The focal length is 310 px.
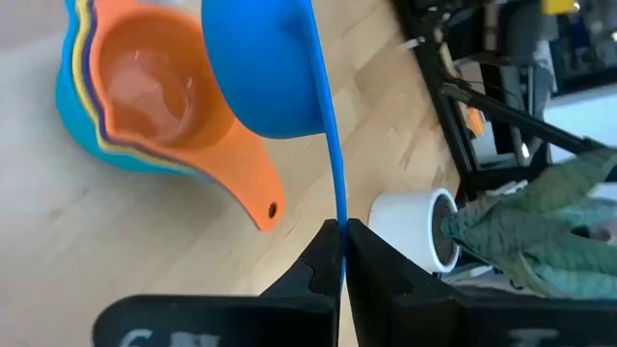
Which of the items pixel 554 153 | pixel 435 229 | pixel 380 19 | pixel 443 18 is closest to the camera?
pixel 435 229

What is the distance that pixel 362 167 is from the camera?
369 millimetres

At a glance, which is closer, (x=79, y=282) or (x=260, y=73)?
(x=260, y=73)

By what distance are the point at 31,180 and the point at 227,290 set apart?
5.19 inches

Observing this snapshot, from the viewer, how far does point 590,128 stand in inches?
92.46

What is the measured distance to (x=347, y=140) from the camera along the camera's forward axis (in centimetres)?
35.2

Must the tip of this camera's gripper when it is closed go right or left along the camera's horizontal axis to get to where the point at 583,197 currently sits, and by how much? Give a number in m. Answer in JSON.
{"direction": "right", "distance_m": 0.205}

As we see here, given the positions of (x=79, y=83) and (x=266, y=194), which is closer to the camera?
(x=79, y=83)

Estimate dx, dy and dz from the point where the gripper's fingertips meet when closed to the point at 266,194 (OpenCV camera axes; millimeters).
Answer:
(-37, -9, 81)

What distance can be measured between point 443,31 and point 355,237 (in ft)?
1.767

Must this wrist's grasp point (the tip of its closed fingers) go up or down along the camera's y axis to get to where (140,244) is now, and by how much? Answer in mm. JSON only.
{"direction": "down", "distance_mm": 21}

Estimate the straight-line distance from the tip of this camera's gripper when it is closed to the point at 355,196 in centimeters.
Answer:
24.7

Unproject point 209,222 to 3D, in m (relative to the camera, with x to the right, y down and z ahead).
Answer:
(-0.071, 0.032, 0.219)

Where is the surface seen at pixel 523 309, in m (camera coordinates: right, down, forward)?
(0.024, 0.015, 0.035)

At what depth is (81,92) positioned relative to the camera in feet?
0.407

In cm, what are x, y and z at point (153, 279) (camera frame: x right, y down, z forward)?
(-9.5, 6.2, 18.7)

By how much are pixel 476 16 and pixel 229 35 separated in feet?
0.746

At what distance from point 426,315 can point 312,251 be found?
3.8cm

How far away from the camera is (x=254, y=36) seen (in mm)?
88

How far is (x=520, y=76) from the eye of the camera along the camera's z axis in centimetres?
88.9

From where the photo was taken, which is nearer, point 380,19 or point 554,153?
point 380,19

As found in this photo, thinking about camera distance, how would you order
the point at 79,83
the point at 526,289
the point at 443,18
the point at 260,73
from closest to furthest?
the point at 260,73 → the point at 79,83 → the point at 526,289 → the point at 443,18

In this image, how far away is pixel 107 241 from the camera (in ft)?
0.560

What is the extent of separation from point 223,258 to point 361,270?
168 millimetres

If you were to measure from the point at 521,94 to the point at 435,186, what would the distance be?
57.4 cm

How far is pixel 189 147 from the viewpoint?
15.6 centimetres

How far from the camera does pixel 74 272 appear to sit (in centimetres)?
15.8
